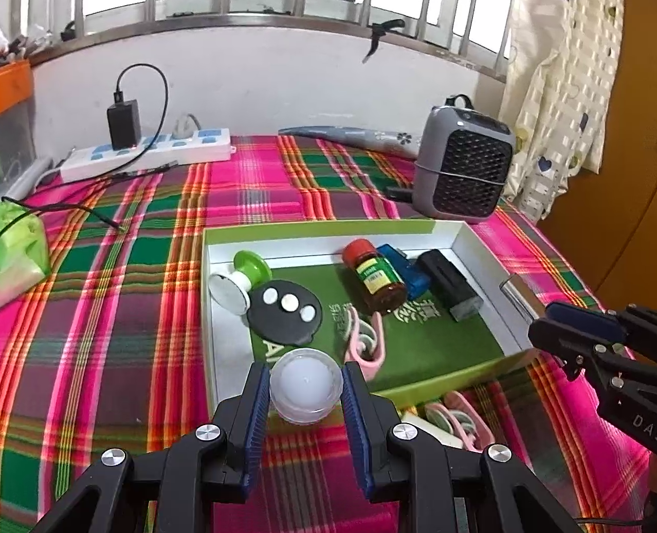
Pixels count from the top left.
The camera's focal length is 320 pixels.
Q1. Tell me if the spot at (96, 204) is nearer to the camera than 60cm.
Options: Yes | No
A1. Yes

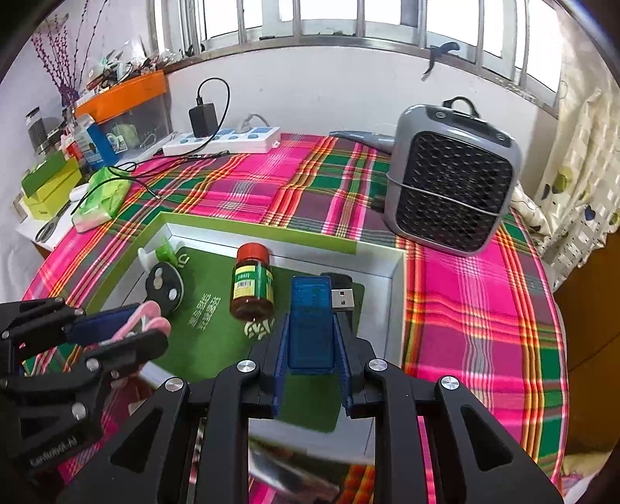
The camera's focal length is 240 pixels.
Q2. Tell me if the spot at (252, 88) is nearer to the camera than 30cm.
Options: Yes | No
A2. No

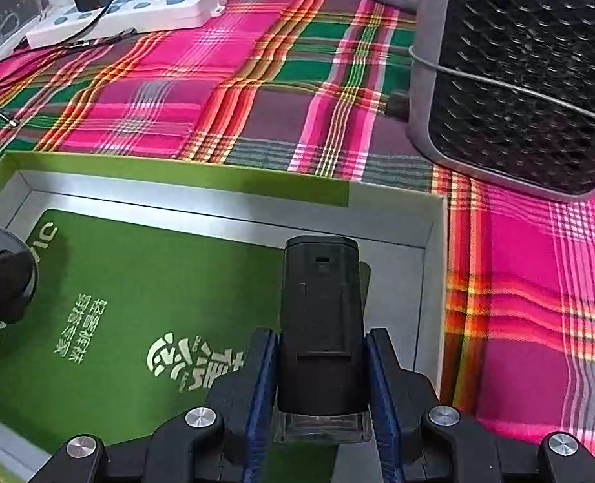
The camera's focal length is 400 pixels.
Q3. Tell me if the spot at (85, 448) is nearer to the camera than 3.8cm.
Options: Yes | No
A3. No

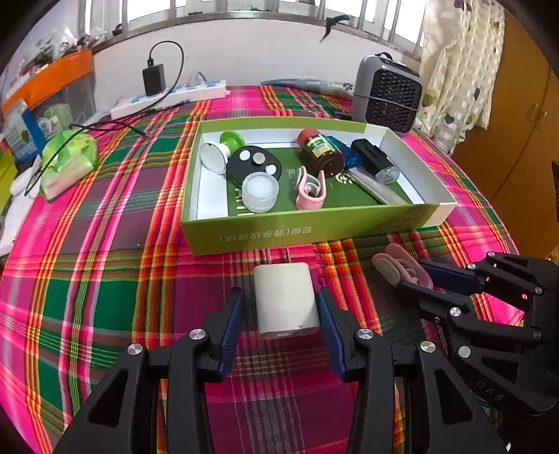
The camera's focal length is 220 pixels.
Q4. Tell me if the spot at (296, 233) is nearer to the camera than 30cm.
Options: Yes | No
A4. Yes

